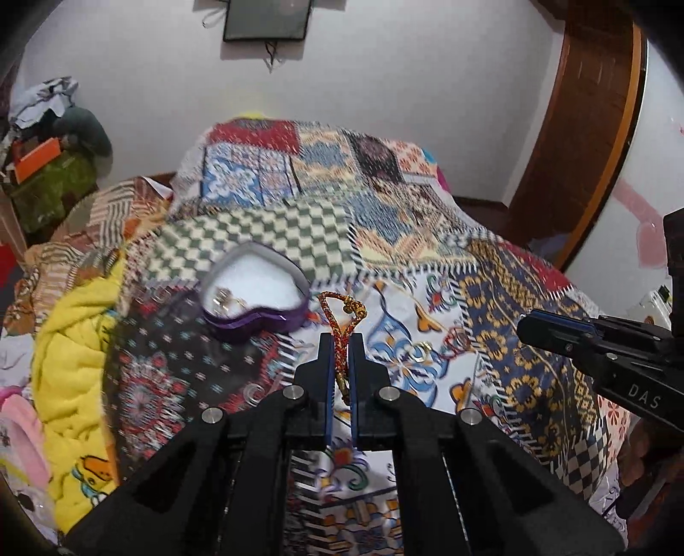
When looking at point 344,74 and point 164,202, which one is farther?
point 344,74

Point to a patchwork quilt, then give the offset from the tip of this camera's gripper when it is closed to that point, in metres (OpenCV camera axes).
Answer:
[406,240], offset (0.084, -0.081, 0.208)

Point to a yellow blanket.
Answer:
(73, 355)

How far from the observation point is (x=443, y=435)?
63 mm

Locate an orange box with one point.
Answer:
(36, 161)

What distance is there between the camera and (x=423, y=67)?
43.65 inches

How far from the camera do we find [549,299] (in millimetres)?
269

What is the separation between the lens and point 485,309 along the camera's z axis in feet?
0.947

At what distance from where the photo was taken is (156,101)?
86.2cm

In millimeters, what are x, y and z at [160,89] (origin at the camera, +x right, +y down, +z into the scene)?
(-929, -944, 826)

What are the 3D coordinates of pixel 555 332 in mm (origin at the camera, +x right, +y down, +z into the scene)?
(116, 31, 106)

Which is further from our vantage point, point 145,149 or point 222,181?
point 145,149

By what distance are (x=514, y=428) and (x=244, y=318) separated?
267 millimetres

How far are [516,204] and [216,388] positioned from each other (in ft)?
7.879

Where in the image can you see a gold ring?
(421, 349)

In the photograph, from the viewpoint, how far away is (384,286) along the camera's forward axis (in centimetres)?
26.5

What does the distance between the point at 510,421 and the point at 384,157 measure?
0.701m

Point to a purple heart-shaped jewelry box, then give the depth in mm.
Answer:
(252, 295), 219 mm

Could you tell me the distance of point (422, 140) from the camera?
1.479m

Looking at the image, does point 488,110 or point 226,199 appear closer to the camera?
point 226,199

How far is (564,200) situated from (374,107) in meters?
1.478

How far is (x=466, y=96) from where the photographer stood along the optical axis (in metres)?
1.276
